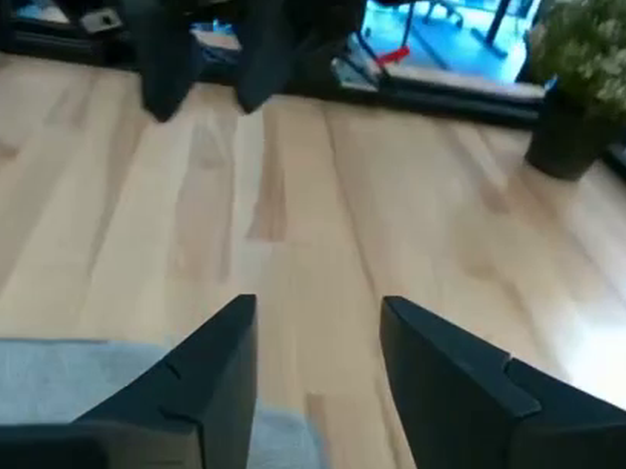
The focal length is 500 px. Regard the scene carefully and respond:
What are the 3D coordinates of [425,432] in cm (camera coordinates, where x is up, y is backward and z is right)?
(-3.3, -8.4, 1.9)

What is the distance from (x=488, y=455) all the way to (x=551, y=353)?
0.994 ft

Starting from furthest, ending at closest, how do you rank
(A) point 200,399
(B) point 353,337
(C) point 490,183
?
(C) point 490,183 > (B) point 353,337 > (A) point 200,399

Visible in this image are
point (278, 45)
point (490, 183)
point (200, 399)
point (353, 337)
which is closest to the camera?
point (200, 399)

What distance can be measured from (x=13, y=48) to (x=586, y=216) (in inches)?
24.14

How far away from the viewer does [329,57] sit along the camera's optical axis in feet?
1.91

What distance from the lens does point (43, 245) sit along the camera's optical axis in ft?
1.01

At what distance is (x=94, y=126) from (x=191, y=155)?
9.5cm

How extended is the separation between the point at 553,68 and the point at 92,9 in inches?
17.12

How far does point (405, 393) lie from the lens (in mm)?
93

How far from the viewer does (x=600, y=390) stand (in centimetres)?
31.7

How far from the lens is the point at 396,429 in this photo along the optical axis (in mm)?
262

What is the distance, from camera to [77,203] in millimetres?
348

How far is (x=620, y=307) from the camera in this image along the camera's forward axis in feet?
1.28

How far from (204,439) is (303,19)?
19.5cm

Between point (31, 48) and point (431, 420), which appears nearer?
point (431, 420)

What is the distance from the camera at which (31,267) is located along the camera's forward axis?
29.1 cm

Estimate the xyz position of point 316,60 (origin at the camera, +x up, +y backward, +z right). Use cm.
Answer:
(20.1, -57.3, 0.3)

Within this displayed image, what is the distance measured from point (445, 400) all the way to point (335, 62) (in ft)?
1.84

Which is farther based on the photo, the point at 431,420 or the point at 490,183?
the point at 490,183

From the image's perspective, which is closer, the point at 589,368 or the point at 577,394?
the point at 577,394

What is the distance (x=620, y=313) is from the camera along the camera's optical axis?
38.3cm

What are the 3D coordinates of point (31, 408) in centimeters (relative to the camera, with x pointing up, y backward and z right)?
(-8.2, -22.4, -13.2)
